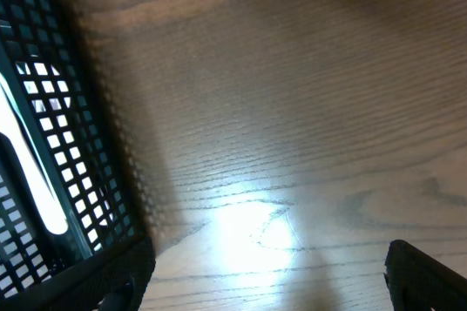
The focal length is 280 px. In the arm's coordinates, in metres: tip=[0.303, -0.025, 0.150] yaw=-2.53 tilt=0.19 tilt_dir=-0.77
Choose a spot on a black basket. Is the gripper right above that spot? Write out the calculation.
Black basket: pixel (57, 110)
Going straight down, the gripper lands at: (275, 151)
Error right in the image ≈ -0.153 m
Error up in the image ≈ 0.040 m
Image right, in the arm's axes = (cos(yaw), sin(yaw)) = (cos(-2.53), sin(-2.53)) = (-0.819, -0.574)
Image up, in the arm's axes = (-sin(yaw), cos(yaw)) = (0.574, -0.819)
Move = error right * image right + error up * image up = -0.153 * (-0.819, -0.574) + 0.040 * (0.574, -0.819) = (0.148, 0.055) m
Target = tip + move = (0.303, -0.025) + (0.148, 0.055) = (0.451, 0.030) m
Length of the move = sqrt(0.148^2 + 0.055^2) = 0.158 m
Lined up (within 0.02 m)? 0.158 >= 0.02, so no
